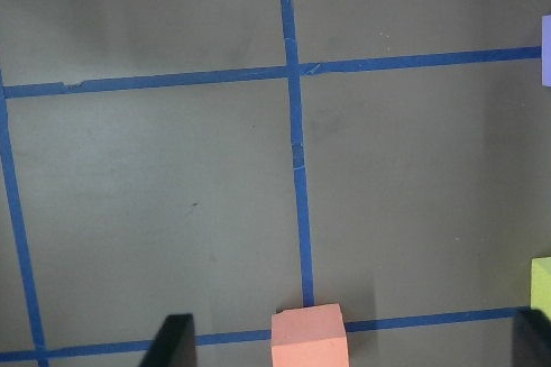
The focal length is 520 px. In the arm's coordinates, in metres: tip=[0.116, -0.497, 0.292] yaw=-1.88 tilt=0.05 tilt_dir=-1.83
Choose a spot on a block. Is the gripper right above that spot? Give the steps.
Block: pixel (311, 358)
Where the gripper would land: (311, 164)
Gap right in the picture ~ -0.007 m
Gap up in the picture ~ -0.150 m
Picture right, in the arm's axes = (cos(yaw), sin(yaw)) = (cos(-1.88), sin(-1.88)) = (-0.304, -0.953)
Picture up, in the arm's axes = (-sin(yaw), cos(yaw)) = (0.953, -0.304)
Move = gap right * picture right + gap up * picture up = -0.007 * (-0.304, -0.953) + (-0.150) * (0.953, -0.304) = (-0.141, 0.052) m
Goal = tip + move = (0.116, -0.497) + (-0.141, 0.052) = (-0.025, -0.445) m
Length of the move = sqrt((-0.141)**2 + 0.052**2) = 0.150 m
Lined up (within 0.02 m)? 0.150 >= 0.02, so no
